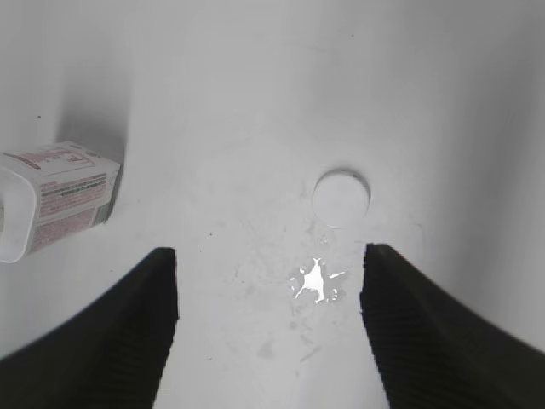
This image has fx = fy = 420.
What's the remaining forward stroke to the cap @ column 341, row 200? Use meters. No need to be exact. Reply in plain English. The fingertips would come level with the cap @ column 341, row 200 after a forward move of 0.16 m.
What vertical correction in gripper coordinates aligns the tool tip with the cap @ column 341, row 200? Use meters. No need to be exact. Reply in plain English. The gripper's vertical error to the cap @ column 341, row 200, expressed in its own frame, is 0.06 m down.
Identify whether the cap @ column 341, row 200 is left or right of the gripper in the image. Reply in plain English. To center on the cap @ column 341, row 200, the arm must translate right.
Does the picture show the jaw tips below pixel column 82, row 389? No.
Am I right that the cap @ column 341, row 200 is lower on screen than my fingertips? No.
